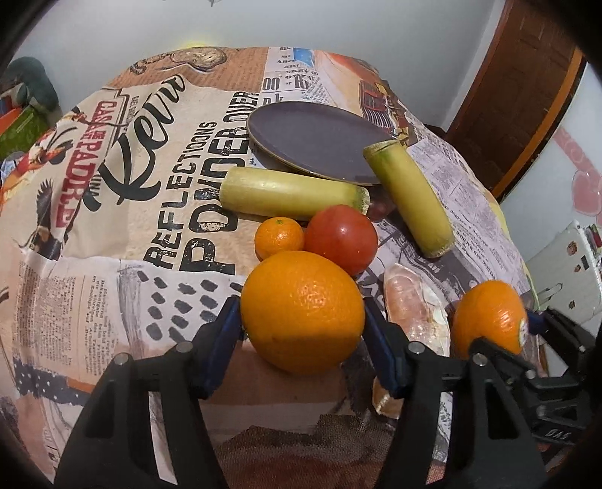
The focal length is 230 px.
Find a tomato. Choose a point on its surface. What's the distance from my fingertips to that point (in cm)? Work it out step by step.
Where the fingertips would meet: at (300, 302), depth ≈ 13.1 cm
Tomato: at (339, 233), depth ≈ 13.5 cm
Forward = object depth − fingertip depth = 13.5 − 13.1 = 0.4 cm
Right of the fingertips ≈ 2.3 cm
Down from the fingertips ≈ -4.0 cm
Distance = √(forward² + right² + down²) = √(0.4² + 2.3² + (-4.0)²) = 4.6 cm
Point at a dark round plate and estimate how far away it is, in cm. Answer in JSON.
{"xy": [318, 140], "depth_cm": 25.8}
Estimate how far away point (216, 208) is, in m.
0.17
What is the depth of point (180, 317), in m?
0.12
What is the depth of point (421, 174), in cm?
17.4
